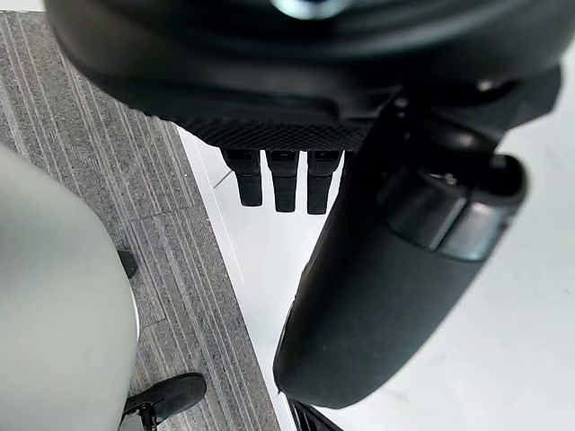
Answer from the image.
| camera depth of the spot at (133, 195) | 556 millimeters |
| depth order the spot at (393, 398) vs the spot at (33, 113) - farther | the spot at (33, 113) |
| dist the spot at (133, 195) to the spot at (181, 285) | 212 millimeters |
